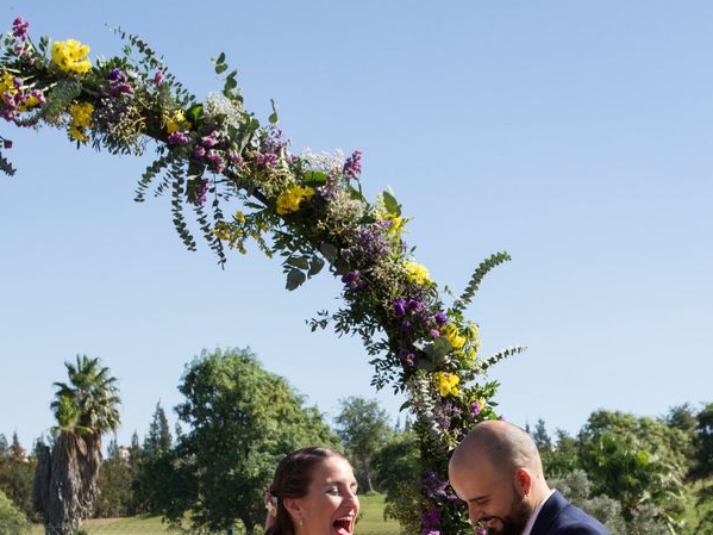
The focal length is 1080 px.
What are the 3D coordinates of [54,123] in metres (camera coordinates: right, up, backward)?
(-1.78, 0.85, -6.35)

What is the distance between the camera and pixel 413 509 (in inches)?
266

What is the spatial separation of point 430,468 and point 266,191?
1943mm

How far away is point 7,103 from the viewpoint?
6233 mm

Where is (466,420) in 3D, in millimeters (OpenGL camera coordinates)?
(659, -917, -6513)

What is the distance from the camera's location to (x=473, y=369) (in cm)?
665

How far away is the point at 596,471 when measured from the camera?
3734 cm

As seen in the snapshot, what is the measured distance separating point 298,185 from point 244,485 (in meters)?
47.1

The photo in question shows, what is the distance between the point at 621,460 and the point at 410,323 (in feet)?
106

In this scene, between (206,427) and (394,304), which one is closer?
(394,304)

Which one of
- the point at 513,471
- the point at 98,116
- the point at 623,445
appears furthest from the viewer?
the point at 623,445

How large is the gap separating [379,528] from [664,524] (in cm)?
2717

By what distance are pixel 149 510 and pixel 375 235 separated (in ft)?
191

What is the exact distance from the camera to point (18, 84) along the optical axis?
627cm

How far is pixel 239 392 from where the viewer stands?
2238 inches

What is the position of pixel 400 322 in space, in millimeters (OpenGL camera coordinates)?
(269, -335, -6614)

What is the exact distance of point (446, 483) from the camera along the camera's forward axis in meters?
6.41

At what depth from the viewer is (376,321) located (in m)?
6.65

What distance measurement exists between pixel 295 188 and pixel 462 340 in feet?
4.46

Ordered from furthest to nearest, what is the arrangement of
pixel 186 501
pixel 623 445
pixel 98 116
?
pixel 186 501, pixel 623 445, pixel 98 116

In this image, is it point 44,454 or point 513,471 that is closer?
point 513,471

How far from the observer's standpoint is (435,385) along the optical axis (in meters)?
6.50

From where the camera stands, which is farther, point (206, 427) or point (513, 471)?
point (206, 427)
